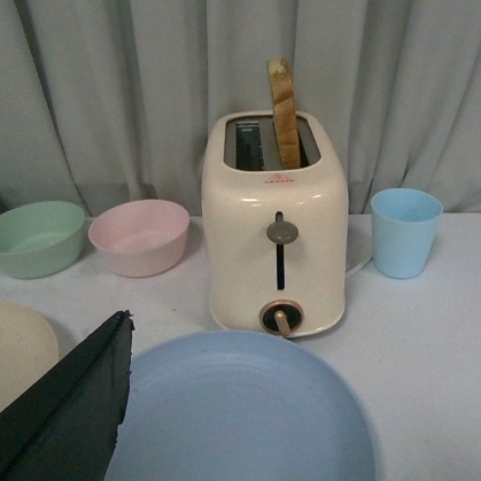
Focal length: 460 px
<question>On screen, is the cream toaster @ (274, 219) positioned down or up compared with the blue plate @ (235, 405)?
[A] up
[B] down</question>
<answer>A</answer>
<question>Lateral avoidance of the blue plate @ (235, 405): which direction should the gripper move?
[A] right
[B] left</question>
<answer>A</answer>
